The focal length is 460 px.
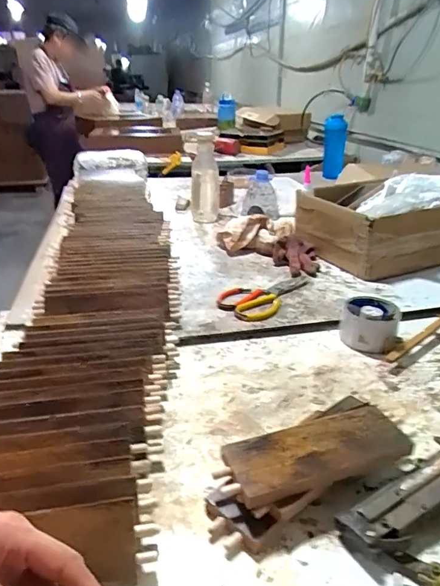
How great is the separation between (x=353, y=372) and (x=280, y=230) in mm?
516

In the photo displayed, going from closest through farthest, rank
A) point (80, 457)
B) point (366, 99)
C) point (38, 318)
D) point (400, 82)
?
point (80, 457), point (38, 318), point (400, 82), point (366, 99)

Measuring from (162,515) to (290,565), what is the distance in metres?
0.123

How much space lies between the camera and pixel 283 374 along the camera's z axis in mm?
644

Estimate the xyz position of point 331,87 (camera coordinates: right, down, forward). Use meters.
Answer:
(0.622, -1.151, 2.553)

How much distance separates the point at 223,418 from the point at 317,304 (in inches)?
13.17

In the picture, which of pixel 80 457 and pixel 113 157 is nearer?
pixel 80 457

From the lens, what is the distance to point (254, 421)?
554mm

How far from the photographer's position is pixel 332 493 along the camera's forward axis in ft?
1.478

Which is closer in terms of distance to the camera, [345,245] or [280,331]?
[280,331]

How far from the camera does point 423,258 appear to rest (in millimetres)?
928

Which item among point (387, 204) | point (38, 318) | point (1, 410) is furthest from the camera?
point (387, 204)

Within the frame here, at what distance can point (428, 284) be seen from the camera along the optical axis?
2.895 ft

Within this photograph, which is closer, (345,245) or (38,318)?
(38,318)

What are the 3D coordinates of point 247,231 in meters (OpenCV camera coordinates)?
(0.061, -0.138, 1.027)

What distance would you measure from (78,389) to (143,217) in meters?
0.629

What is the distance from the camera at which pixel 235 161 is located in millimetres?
2473

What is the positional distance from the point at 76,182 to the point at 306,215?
894mm

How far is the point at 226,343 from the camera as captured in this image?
712mm

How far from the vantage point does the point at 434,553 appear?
403 mm

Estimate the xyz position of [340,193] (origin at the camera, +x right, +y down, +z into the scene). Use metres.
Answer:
(0.295, -0.246, 1.121)

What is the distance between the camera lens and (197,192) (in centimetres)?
130.4

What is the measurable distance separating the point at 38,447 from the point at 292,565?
251 mm
